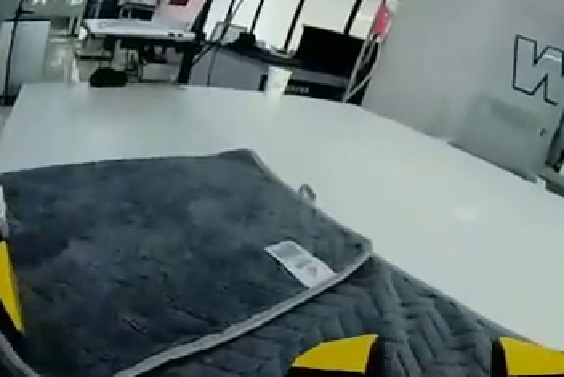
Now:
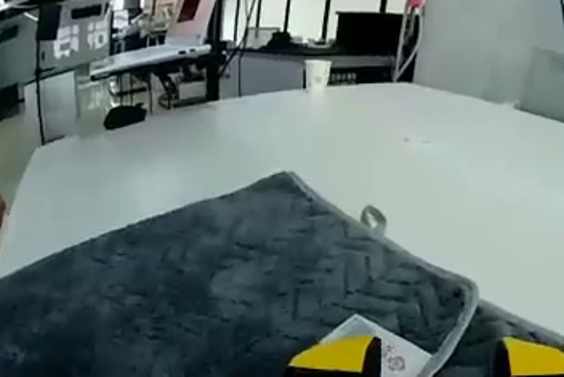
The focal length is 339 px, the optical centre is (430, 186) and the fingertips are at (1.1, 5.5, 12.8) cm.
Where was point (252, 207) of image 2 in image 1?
[218, 168]
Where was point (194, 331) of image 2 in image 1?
[174, 228]
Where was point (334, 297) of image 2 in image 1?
[273, 227]
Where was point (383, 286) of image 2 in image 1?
[307, 229]
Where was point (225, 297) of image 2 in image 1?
[196, 214]
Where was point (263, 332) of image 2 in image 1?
[225, 235]
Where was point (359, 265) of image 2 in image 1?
[291, 213]
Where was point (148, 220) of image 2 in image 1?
[138, 159]
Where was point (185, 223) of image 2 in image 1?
[167, 167]
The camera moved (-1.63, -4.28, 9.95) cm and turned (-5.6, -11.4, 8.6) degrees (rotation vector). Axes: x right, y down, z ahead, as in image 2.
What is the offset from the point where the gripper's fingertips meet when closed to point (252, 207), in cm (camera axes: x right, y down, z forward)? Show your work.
In image 1: (218, 168)
Lens distortion: too large to triangulate
Depth ≈ 26.2 cm
Right of the camera ≈ -15.3 cm
Down from the camera ≈ 1.8 cm
From the fingertips = (right, down, depth) - fingertips = (-15.3, 1.8, 26.2) - (1.1, 5.5, 12.8) = (-16.4, -3.7, 13.4) cm
Between the fingers? no
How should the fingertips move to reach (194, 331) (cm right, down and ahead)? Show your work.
In image 1: (174, 228)
Lens distortion: too large to triangulate
Depth ≈ 13.9 cm
Right of the camera ≈ -12.8 cm
Down from the camera ≈ 7.9 cm
From the fingertips = (right, down, depth) - fingertips = (-12.8, 7.9, 13.9) - (1.1, 5.5, 12.8) = (-13.9, 2.4, 1.1) cm
Between the fingers? no
